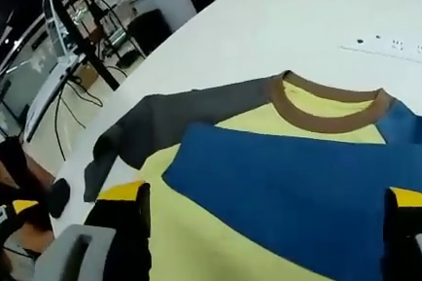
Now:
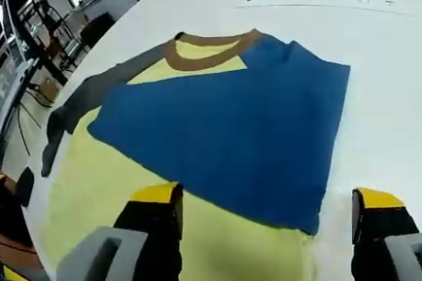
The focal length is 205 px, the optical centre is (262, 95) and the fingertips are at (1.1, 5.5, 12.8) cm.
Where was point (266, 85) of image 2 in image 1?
[406, 167]
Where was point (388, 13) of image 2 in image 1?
out of view
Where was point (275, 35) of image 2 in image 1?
[401, 100]
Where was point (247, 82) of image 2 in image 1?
[387, 161]
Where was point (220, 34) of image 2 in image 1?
[337, 84]
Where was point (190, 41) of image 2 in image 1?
[303, 86]
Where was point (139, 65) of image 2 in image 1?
[233, 103]
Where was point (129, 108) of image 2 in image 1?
[221, 161]
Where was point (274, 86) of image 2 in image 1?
[414, 170]
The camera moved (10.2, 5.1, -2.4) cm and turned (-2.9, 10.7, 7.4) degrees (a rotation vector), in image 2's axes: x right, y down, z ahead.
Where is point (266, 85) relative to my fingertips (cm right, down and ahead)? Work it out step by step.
Same point in image 1: (406, 167)
Lens distortion: too large to triangulate
Depth ≈ 18.9 cm
Right of the camera = (x - centre x) · depth / focal length = (266 - 262) · 18.9 / 205 = 0.4 cm
Down from the camera = (y - centre y) · depth / focal length = (85 - 95) · 18.9 / 205 = -0.9 cm
From the fingertips = (right, down, depth) - fingertips = (0.4, -0.9, 18.9) - (1.1, 5.5, 12.8) = (-0.7, -6.4, 6.1) cm
Is that point where the fingertips would close? no
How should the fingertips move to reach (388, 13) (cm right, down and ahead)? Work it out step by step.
Same point in image 1: out of view, so can't triangulate
Depth ≈ 23.3 cm
Right of the camera ≈ 17.8 cm
Down from the camera ≈ -11.7 cm
From the fingertips = (right, down, depth) - fingertips = (17.8, -11.7, 23.3) - (1.1, 5.5, 12.8) = (16.7, -17.2, 10.5) cm
Is that point where the fingertips would close? no
